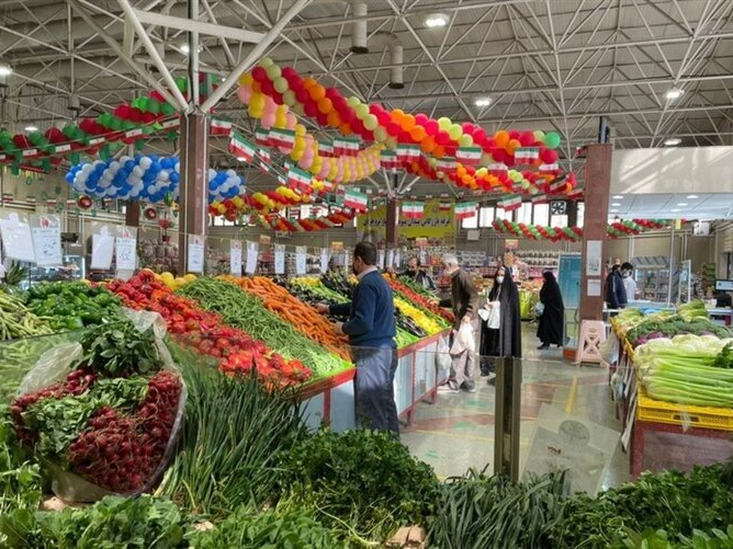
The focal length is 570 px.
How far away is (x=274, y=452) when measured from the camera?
212 centimetres

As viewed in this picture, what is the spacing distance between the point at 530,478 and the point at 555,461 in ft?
0.68

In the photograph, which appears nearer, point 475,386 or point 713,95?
point 475,386

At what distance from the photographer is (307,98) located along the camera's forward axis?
303 inches

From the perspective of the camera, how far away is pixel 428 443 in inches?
113

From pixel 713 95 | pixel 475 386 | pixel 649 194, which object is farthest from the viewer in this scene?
pixel 713 95

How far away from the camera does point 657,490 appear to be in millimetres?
1690

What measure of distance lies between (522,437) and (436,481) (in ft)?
2.02

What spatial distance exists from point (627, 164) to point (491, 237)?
673 inches

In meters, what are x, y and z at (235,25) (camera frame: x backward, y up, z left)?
(-12.95, 5.62, 2.96)

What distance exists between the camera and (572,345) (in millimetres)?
11336

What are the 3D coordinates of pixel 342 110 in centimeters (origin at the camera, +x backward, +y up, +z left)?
(-801, 230, 33)

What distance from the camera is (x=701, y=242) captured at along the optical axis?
86.8 feet

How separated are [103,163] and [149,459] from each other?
1152 centimetres

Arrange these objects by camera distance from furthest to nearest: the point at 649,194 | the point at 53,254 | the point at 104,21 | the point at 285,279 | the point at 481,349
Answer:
1. the point at 104,21
2. the point at 649,194
3. the point at 481,349
4. the point at 285,279
5. the point at 53,254

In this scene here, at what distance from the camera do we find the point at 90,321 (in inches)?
127

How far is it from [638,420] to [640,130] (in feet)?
68.2

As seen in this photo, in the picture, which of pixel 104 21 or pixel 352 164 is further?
pixel 104 21

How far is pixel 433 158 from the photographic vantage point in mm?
10496

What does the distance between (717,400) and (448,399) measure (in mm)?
1407

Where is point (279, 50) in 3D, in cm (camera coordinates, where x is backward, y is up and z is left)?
(-1335, 521, 203)

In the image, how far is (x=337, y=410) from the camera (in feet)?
10.9

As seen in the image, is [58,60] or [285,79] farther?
[58,60]
